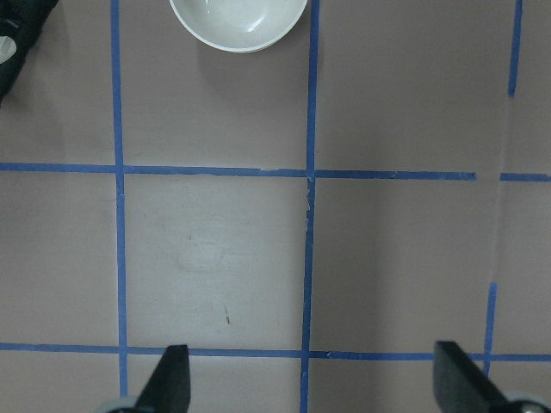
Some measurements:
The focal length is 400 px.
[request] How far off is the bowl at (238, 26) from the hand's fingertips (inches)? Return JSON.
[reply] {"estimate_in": 16.6}
